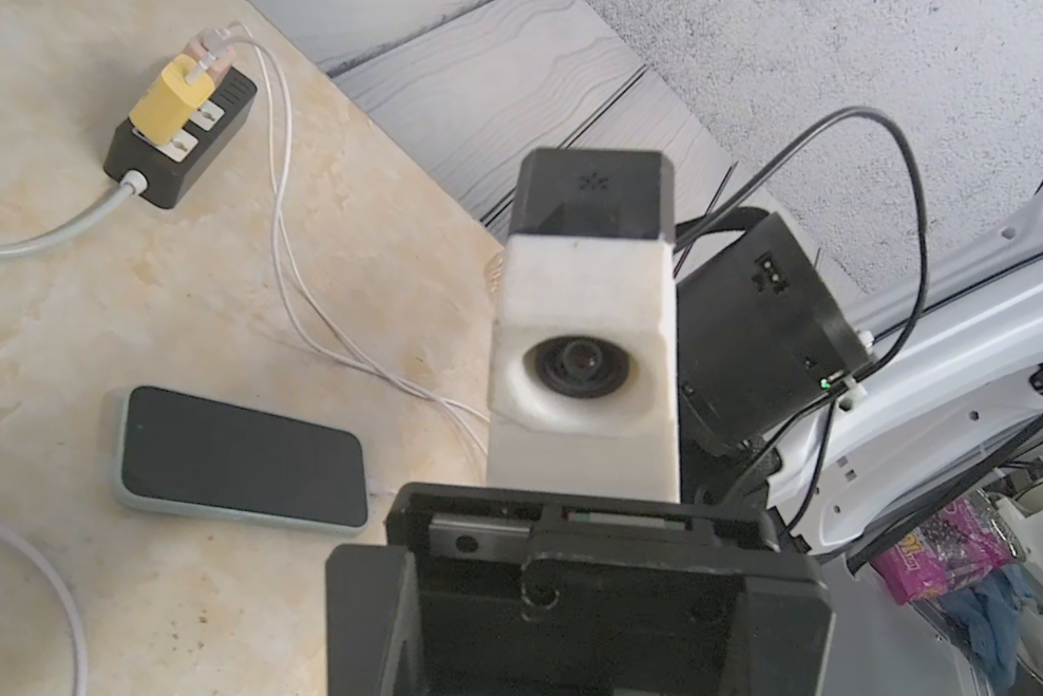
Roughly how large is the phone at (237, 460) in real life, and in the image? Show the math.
True size ≈ 14.4 cm
Edges: (119, 444), (365, 478)
Apparent size = √((365 − 119)² + (478 − 444)²) = 248 px
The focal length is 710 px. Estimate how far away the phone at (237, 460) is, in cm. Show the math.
Depth = focal length × true size ÷ apparent size = 710 × 14.4 ÷ 248 = 41.2 cm
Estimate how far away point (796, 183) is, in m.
0.784
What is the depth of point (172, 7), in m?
0.612
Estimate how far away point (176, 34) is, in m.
0.593
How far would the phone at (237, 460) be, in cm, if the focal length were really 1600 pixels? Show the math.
Depth = focal length × true size ÷ apparent size = 1600 × 14.4 ÷ 248 = 92.9 cm
